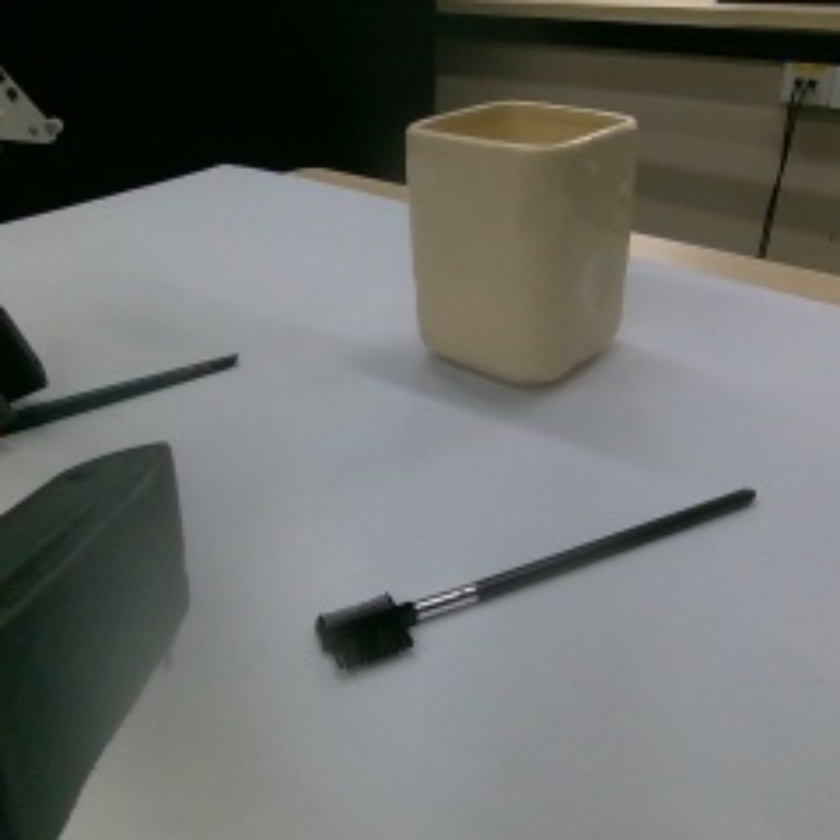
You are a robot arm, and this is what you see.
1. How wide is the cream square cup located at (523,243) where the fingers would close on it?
~9.8 centimetres
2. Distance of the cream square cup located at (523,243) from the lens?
~30.6 centimetres
